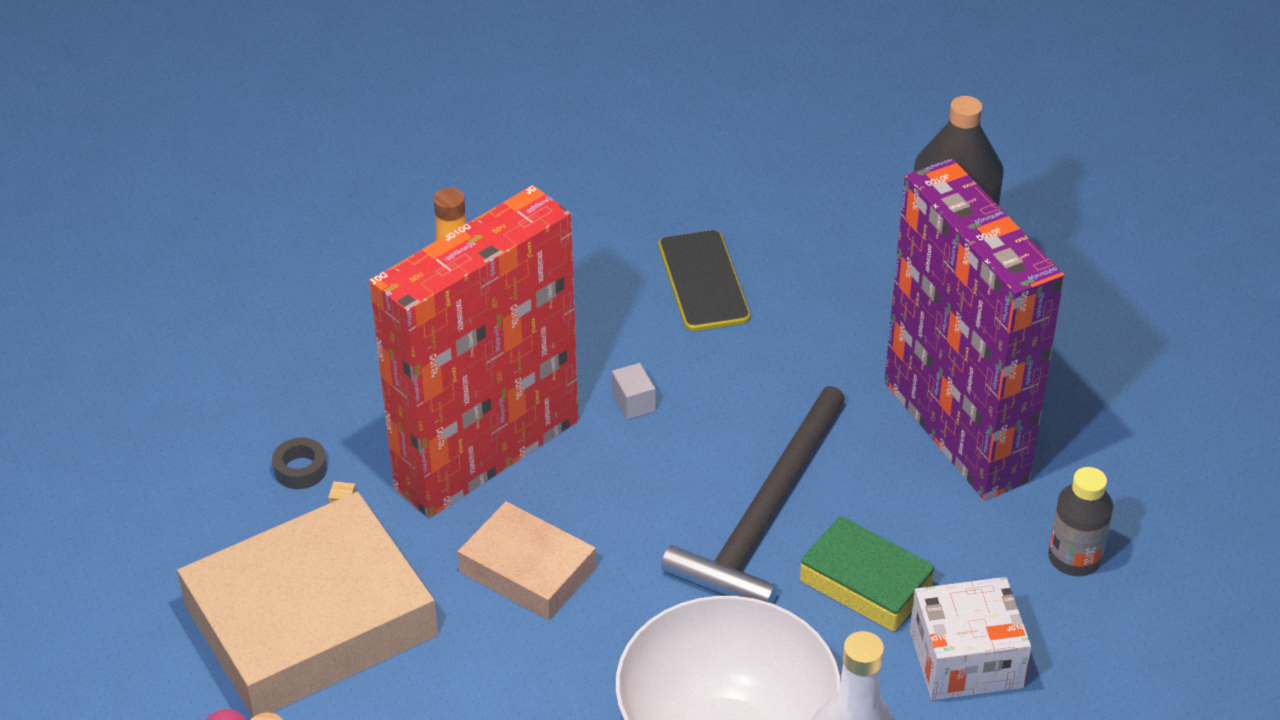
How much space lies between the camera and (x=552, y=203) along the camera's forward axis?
216.2 cm

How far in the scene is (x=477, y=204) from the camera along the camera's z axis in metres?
2.594

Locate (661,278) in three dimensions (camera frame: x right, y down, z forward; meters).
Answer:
(0.023, -0.089, 2.505)

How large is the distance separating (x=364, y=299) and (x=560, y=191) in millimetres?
273

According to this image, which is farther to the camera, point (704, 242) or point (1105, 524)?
point (704, 242)

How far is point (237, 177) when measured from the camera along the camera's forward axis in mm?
2630

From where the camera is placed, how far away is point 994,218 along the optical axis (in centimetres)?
214.6

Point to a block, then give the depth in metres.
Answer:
[633,391], 2.333 metres

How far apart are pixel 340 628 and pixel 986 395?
64.6 cm

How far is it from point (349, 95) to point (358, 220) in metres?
0.227

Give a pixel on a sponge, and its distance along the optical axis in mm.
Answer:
[865,572], 2166 mm

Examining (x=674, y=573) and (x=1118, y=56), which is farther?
(x=1118, y=56)

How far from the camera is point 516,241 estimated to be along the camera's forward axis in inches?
83.64

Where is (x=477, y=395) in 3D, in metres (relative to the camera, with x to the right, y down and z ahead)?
(-0.156, 0.034, 2.204)

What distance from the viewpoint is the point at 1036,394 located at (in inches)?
86.39

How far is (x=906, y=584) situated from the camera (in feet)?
7.072

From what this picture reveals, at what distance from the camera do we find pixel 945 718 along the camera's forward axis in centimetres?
208.5

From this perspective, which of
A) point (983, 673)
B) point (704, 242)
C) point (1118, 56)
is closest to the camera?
point (983, 673)

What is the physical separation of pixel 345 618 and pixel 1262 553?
88.0 centimetres
